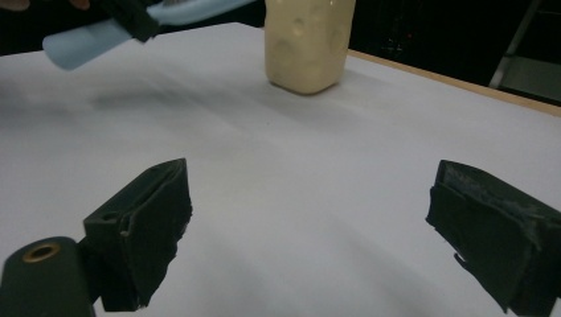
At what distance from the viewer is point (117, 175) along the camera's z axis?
0.739ft

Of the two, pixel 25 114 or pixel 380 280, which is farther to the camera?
pixel 25 114

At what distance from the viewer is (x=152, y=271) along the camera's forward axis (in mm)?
70

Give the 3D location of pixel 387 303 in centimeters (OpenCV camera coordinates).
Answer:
(5.7, 7.6, 15.0)

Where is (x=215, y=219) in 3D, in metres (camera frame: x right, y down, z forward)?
(-0.043, 0.041, 0.192)

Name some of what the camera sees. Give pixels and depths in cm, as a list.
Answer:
- hairbrush (85, 42): 26.6 cm
- cup (307, 42): 30.7 cm

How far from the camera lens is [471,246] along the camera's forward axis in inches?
2.98

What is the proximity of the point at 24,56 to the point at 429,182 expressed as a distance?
57.5cm

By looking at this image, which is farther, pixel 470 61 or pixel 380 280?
pixel 470 61

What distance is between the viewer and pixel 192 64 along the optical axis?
428 mm

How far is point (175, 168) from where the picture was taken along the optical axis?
84 millimetres

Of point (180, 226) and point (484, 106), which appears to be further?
point (484, 106)

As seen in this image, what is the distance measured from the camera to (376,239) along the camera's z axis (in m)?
0.182

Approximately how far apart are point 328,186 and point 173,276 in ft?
0.404

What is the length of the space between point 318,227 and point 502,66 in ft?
5.528

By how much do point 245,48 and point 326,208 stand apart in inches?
15.12

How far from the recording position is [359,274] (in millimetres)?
163

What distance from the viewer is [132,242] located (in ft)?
0.203
